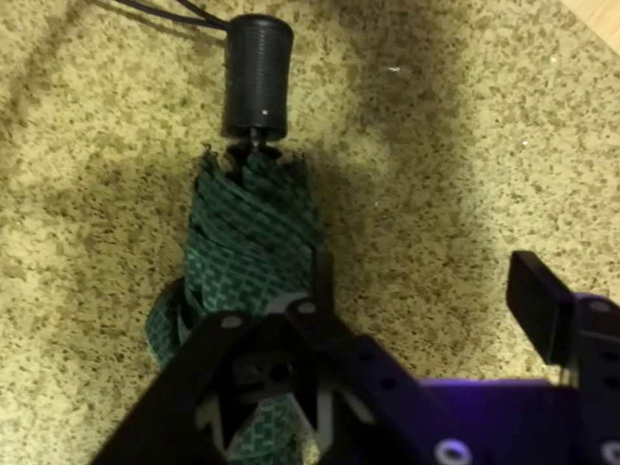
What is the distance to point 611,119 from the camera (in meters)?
0.273

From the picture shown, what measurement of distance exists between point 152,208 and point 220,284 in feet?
0.275

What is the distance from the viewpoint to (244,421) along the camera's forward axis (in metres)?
0.117

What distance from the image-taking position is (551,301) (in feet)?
0.421

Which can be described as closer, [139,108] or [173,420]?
[173,420]

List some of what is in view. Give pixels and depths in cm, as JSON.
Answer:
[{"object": "umbrella", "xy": [252, 226], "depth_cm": 21.9}]

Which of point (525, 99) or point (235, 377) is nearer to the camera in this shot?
point (235, 377)

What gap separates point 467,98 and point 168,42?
0.175 m

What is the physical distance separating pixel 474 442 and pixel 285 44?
0.675 ft

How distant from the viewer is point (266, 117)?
0.231 m

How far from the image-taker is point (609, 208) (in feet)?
0.900

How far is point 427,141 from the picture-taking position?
0.274m

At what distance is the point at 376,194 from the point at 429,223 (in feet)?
0.117

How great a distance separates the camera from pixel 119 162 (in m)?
0.275

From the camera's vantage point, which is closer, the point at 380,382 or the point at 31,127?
the point at 380,382

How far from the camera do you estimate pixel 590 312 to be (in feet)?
0.382

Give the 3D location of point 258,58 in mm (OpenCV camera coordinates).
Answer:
(-24, -82, 225)

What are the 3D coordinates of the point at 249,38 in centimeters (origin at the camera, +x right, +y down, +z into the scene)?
(-2.8, -9.1, 22.4)
